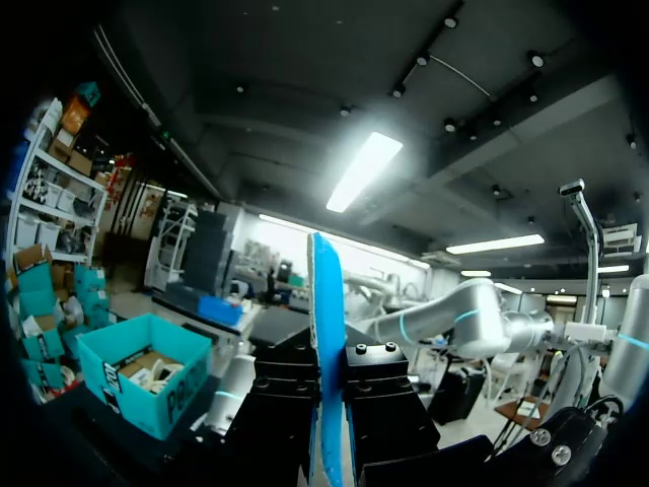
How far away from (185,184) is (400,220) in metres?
4.804

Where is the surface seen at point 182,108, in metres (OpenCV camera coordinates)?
(-2.115, -2.010, 1.984)

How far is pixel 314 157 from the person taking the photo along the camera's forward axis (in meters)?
2.999

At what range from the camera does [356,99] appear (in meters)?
1.839

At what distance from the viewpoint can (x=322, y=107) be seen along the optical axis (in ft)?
6.719

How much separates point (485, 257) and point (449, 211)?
86.47 inches

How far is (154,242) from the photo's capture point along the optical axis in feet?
9.745

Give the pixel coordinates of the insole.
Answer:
(327, 336)

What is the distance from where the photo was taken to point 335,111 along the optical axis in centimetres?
207.7

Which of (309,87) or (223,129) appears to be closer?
(309,87)

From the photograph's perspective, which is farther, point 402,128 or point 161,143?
point 161,143

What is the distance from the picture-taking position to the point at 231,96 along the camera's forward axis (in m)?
2.017

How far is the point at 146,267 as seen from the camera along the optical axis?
281.4 centimetres

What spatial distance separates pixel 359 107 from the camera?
1.928 metres

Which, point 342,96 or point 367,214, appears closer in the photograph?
point 342,96

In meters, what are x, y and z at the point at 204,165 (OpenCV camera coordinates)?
(-2.313, -1.529, 3.215)

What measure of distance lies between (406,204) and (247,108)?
2.915 m

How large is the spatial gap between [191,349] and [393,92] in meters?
2.349
